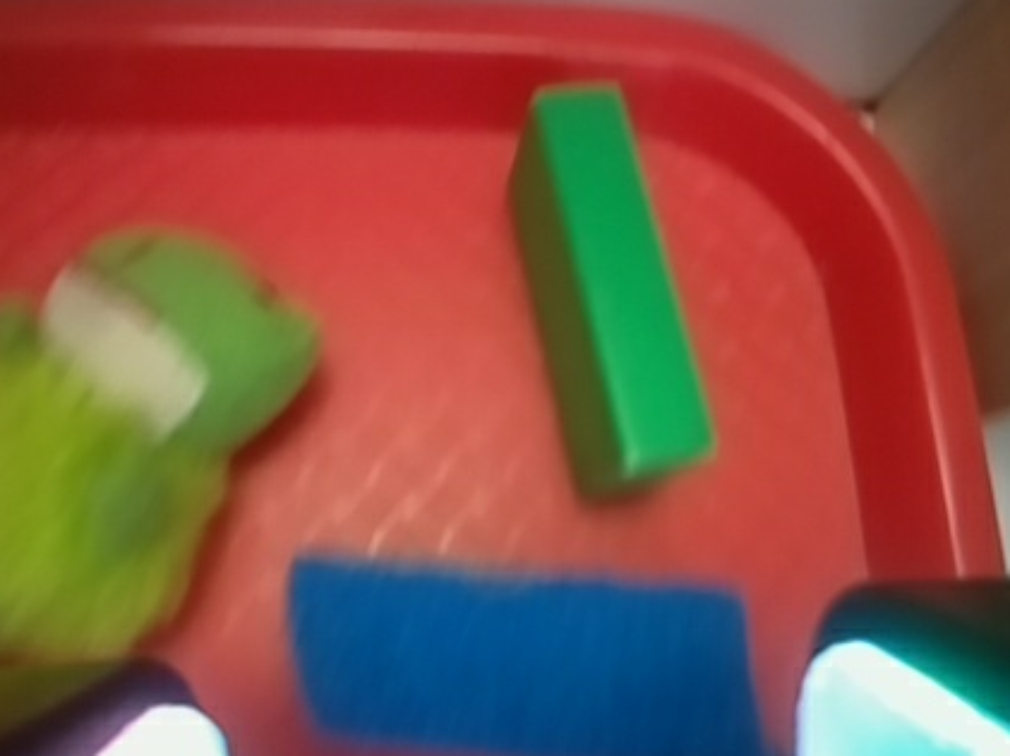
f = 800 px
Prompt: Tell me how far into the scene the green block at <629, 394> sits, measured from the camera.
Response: 112 mm

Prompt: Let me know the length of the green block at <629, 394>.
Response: 63 mm

